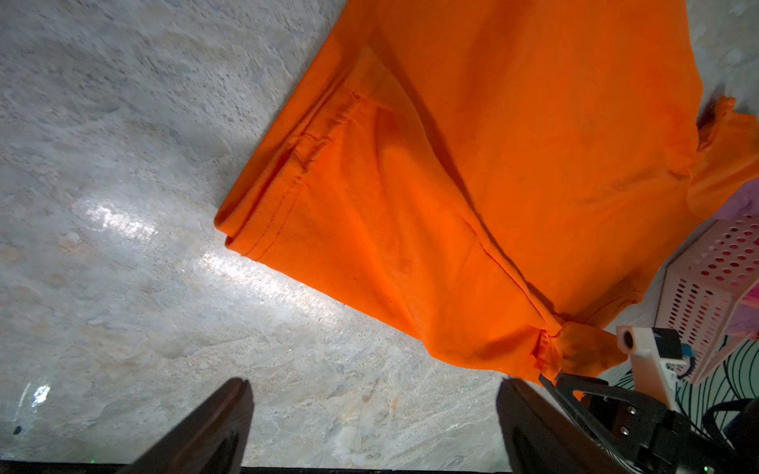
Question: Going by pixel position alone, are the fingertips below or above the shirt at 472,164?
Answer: below

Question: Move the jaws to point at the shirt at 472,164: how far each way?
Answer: right 6.8 cm, then up 4.9 cm

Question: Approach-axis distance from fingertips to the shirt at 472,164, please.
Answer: around 12.7 cm

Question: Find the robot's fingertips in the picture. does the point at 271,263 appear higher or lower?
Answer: higher

